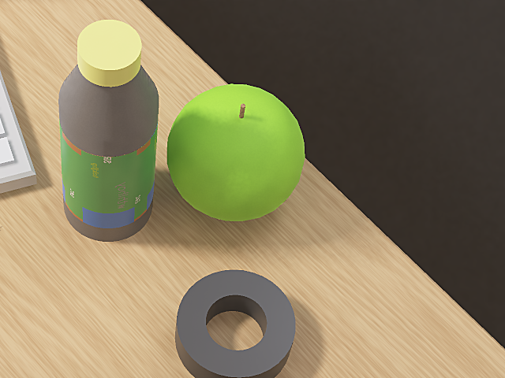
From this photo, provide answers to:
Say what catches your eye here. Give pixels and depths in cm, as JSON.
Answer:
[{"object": "bottle", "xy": [108, 135], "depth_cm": 64.1}]

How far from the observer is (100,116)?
63.5 centimetres

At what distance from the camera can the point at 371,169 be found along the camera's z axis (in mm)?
1443

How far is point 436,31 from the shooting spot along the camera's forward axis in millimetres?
1213

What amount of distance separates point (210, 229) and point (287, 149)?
72 mm

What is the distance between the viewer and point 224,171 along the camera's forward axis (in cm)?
69.0

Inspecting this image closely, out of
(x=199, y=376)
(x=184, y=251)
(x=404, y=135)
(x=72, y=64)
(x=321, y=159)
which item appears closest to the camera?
(x=199, y=376)

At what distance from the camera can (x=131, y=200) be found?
69.8 centimetres

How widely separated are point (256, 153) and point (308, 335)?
0.103 metres

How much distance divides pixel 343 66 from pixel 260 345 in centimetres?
72.2

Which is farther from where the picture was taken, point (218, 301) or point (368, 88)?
point (368, 88)

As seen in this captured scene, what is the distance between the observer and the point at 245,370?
67.5 cm

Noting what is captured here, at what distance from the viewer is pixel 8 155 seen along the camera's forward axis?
0.731 m

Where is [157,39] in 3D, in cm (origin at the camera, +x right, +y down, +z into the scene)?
(-5.8, -9.1, 80.5)

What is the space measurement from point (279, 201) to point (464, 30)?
1.710 ft

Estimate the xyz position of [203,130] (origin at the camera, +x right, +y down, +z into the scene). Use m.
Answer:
(-0.026, -0.031, 0.695)

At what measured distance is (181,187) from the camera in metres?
0.710

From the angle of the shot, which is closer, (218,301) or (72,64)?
(218,301)
